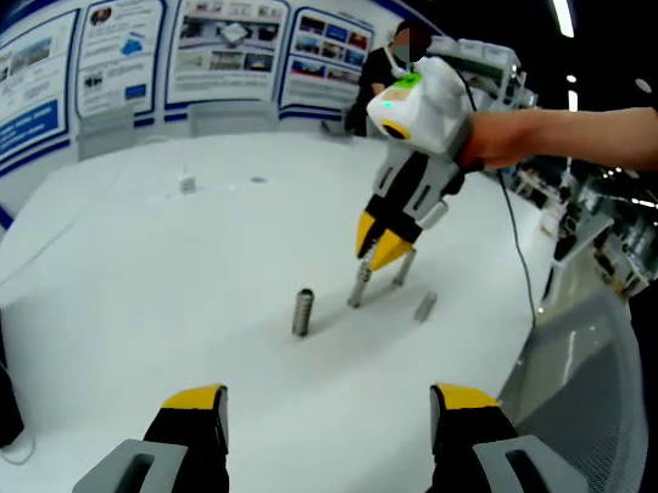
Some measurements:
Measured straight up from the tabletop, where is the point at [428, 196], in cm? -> 15.2 cm
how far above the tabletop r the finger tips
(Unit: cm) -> 10.0 cm
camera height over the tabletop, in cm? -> 21.5 cm
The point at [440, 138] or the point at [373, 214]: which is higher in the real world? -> The point at [440, 138]
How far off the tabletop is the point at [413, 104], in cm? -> 22.3 cm
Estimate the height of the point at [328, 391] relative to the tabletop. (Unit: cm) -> 0.0 cm
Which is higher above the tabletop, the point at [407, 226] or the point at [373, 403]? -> The point at [407, 226]
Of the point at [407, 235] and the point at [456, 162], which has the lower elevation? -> The point at [407, 235]
